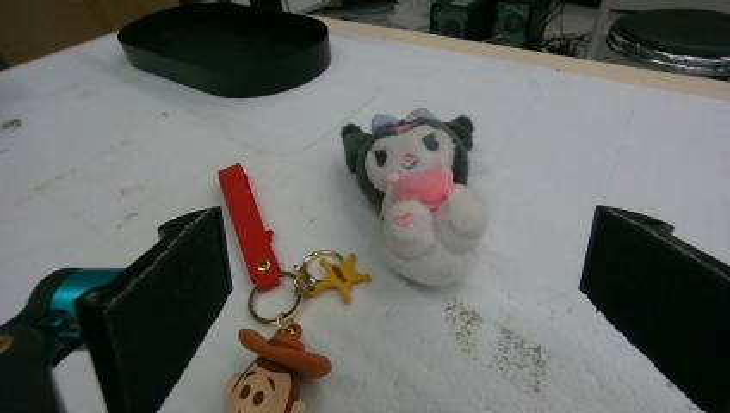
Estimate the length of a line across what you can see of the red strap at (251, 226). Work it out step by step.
True size ≈ 1.6 cm
Opposite edges: (236, 232), (262, 223)
Apparent size = √((262 − 236)² + (232 − 223)²) = 28 px
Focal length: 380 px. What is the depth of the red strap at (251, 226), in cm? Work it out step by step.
Depth = focal length × true size / apparent size = 380 × 1.6 / 28 = 21.7 cm
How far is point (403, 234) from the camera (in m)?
0.161
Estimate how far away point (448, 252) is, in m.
0.167
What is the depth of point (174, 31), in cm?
52.9
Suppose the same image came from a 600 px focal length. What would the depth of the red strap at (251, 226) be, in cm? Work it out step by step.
Depth = focal length × true size / apparent size = 600 × 1.6 / 28 = 34.3 cm
